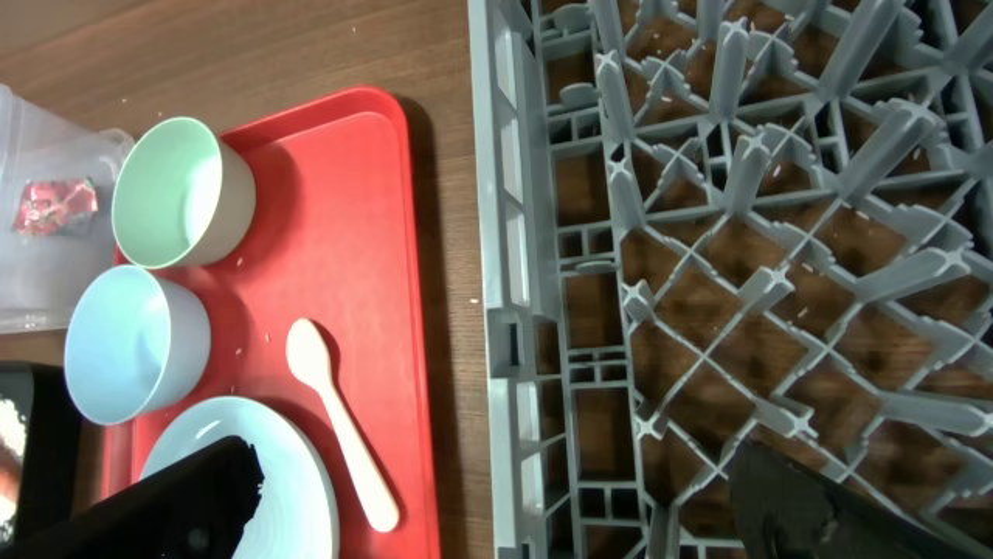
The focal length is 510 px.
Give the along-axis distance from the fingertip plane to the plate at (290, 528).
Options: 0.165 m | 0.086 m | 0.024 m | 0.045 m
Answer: 0.165 m
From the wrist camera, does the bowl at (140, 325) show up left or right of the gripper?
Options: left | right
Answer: left
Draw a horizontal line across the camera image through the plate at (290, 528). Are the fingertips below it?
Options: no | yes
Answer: no
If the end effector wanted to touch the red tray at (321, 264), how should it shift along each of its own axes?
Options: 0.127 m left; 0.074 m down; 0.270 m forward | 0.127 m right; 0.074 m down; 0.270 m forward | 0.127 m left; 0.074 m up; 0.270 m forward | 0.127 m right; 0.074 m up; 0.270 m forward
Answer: 0.127 m left; 0.074 m down; 0.270 m forward
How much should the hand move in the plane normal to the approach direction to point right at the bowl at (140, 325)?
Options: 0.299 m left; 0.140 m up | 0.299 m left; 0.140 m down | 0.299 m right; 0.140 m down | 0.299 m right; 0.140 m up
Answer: 0.299 m left; 0.140 m down
